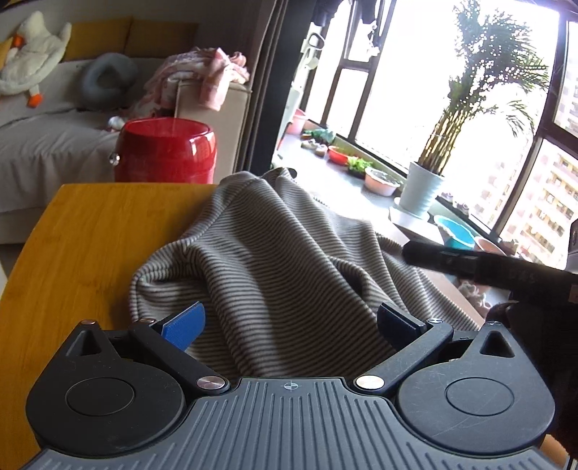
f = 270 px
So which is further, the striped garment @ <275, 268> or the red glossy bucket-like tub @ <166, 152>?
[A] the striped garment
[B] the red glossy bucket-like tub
B
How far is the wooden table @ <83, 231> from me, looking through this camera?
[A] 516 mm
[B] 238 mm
B
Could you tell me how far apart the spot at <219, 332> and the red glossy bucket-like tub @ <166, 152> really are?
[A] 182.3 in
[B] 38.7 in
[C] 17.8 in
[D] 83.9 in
C
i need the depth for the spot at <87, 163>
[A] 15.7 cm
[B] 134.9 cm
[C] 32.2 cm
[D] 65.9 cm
D
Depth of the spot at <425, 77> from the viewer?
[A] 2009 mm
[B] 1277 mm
A
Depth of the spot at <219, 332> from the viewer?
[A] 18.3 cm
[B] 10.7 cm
A
